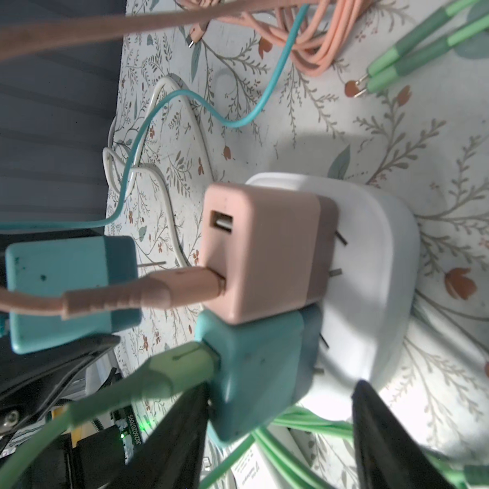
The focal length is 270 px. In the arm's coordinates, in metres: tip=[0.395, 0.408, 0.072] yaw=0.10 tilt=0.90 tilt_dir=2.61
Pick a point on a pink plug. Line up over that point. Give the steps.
Pink plug: at (264, 250)
Spot straight below the gripper: (328, 368)
Gap right in the image: about 0.006 m (measured in the arm's xy plane; from this camera angle, the point appears left of the landing spot)
Gap up in the image: about 0.047 m
Image right, in the arm's axes = (cos(yaw), sin(yaw)) = (cos(0.10), sin(0.10)) = (0.995, 0.100)
Image up, in the arm's axes = (-sin(yaw), cos(yaw)) = (-0.100, 0.995)
Move = gap right * image right + gap up * image up = 0.006 * (0.995, 0.100) + 0.047 * (-0.100, 0.995) = (0.001, 0.047) m
New position = tip + move = (0.395, 0.408) + (0.001, 0.047) = (0.396, 0.455) m
Length of the move = sqrt(0.001^2 + 0.047^2) = 0.047 m
Lined up already (within 0.02 m)? 0.047 >= 0.02, so no
